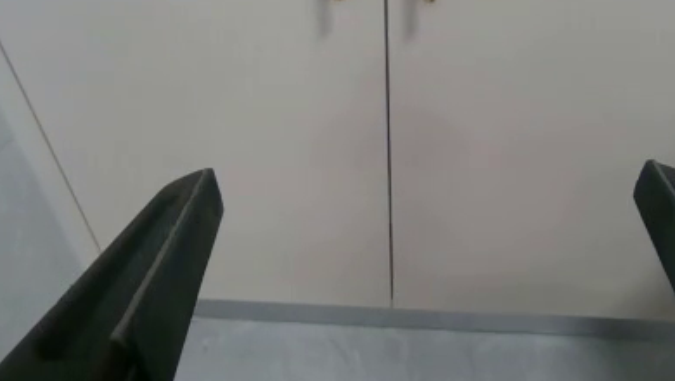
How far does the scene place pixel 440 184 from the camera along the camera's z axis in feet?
2.081

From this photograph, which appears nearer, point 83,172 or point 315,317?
point 83,172

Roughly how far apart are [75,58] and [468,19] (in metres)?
0.393

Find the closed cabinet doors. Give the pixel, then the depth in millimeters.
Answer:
(398, 82), 562 millimeters

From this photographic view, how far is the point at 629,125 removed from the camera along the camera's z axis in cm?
55.2

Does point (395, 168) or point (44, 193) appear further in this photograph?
point (44, 193)

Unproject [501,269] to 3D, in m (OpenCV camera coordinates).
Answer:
(0.210, 0.101, 0.705)

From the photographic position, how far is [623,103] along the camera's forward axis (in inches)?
21.19

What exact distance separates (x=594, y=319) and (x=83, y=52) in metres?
0.748

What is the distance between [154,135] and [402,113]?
27.5 cm

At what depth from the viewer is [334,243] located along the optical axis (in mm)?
714

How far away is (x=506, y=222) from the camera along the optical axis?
0.656m

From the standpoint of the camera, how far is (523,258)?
68.9cm

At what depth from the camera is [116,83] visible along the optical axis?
610 mm

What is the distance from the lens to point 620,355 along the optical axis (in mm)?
799

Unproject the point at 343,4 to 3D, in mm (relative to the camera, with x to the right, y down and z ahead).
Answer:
(7, -168, 520)

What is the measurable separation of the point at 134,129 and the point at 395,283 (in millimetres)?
371
